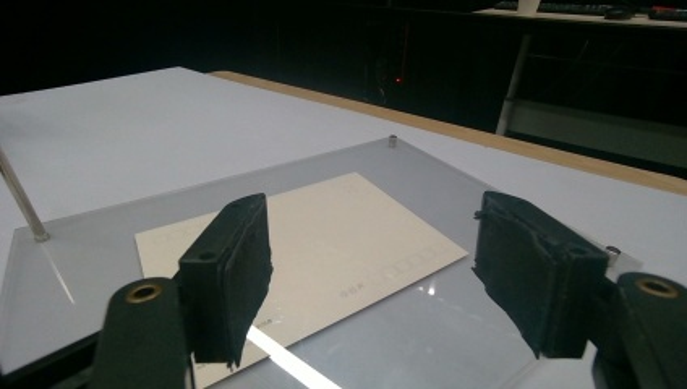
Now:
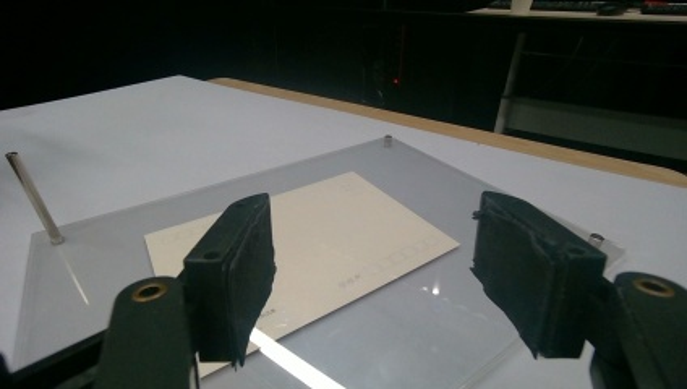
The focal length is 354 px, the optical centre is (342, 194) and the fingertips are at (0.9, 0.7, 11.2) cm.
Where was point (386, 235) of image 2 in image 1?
[391, 241]
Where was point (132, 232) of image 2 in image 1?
[121, 230]
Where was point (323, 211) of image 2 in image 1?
[324, 213]
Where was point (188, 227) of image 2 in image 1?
[181, 227]
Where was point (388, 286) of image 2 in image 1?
[393, 296]
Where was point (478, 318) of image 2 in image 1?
[492, 329]
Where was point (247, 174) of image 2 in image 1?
[243, 172]
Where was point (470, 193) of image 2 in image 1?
[476, 198]
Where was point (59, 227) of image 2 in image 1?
[43, 223]
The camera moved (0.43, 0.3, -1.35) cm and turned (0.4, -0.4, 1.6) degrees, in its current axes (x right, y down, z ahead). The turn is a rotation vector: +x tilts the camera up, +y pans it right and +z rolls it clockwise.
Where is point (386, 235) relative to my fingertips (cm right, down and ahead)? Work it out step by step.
In image 1: (391, 241)
Lens distortion: small
Without the rotation = (391, 241) rotated by (-0.4, 0.4, -1.6) degrees = (395, 242)
Parallax in x = 395 − 386 = 9 px, too small to triangulate
Depth by eye ≈ 25.8 cm
Right of the camera = (x − centre x) × depth ÷ focal length = (386 − 342) × 25.8 ÷ 354 = 3.2 cm
Down from the camera = (y − centre y) × depth ÷ focal length = (235 − 194) × 25.8 ÷ 354 = 3.0 cm
From the fingertips = (right, down, depth) − fingertips = (3.2, 3.0, 25.8) − (0.9, 0.7, 11.2) = (2.3, 2.3, 14.6) cm
Between the fingers? no
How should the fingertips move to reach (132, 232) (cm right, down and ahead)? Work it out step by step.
In image 1: (121, 230)
Lens distortion: small
Without the rotation = (121, 230) rotated by (-0.4, 0.4, -1.6) degrees = (125, 238)
Parallax in x = 125 − 132 = -7 px, too small to triangulate
Depth by eye ≈ 25.9 cm
Right of the camera ≈ -15.6 cm
Down from the camera ≈ 2.8 cm
From the fingertips = (right, down, depth) − fingertips = (-15.6, 2.8, 25.9) − (0.9, 0.7, 11.2) = (-16.5, 2.1, 14.7) cm
Between the fingers? no
